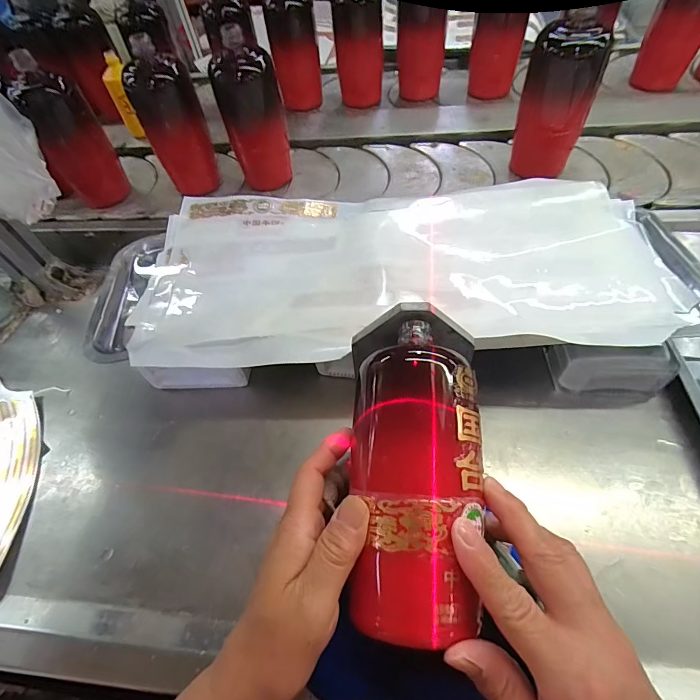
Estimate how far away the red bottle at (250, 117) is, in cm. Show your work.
Opposite edges: (226, 22), (276, 190)
Actual size ≈ 24.1 cm
Apparent size = √((276 − 226)² + (190 − 22)²) = 175 px
Focal length ≈ 390 px
Depth = focal length × actual size ÷ apparent size = 390 × 24.1 ÷ 175 = 53.7 cm
